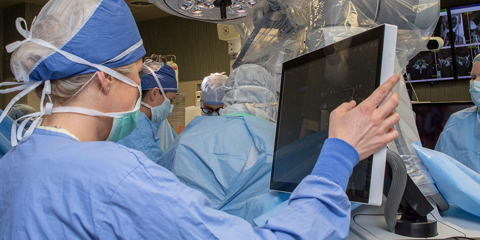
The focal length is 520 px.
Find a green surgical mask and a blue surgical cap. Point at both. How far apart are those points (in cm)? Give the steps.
Green surgical mask: pixel (125, 122), depth ≈ 122.5 cm
Blue surgical cap: pixel (163, 79), depth ≈ 232.9 cm
Gap across the image ≈ 20.1 cm
Depth gap = 232.9 - 122.5 = 110.4 cm
Straight-line distance = √(gap across the image² + depth gap²) = √(20.1² + 110.4²) = 112.2 cm
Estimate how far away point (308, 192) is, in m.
1.10
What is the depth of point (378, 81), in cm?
111.3
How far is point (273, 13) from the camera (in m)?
1.78
